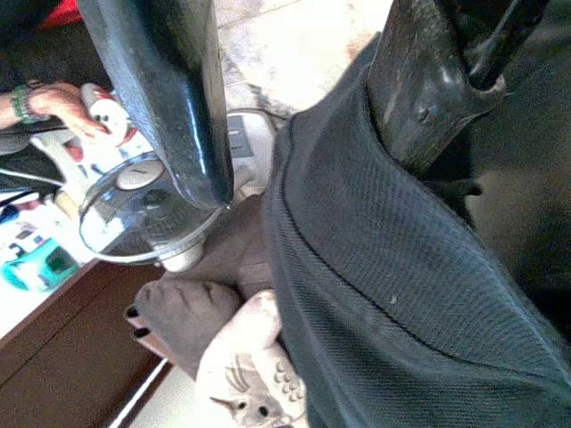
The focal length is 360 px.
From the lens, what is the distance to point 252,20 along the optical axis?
83.9 cm

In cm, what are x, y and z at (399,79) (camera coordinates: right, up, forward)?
(1.9, 2.3, 6.1)

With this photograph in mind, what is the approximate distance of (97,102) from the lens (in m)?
0.59

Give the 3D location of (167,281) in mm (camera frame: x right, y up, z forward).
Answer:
(-284, -152, 861)

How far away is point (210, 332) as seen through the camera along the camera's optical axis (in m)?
0.78

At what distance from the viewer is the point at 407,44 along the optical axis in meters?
0.06

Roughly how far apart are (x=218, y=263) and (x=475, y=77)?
2.797 feet

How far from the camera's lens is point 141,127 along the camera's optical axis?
0.07 meters

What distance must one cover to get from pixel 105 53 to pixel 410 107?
5.4 centimetres

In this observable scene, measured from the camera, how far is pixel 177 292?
0.82 m

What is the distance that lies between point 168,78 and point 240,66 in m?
0.96

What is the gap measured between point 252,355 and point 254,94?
0.66 metres

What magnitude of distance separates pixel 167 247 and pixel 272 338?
0.28 meters

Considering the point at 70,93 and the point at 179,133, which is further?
the point at 70,93

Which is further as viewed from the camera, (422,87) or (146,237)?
(146,237)

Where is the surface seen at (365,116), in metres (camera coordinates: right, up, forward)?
(0.015, 0.019, 0.067)

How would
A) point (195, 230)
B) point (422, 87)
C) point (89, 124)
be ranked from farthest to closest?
1. point (195, 230)
2. point (89, 124)
3. point (422, 87)

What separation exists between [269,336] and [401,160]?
70.8 cm

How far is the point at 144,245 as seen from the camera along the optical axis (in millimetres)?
773

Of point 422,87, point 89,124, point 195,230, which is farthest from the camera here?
point 195,230

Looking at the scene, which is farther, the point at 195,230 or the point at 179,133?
the point at 195,230

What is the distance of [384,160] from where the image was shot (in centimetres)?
6.3

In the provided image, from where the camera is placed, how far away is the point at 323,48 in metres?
0.80
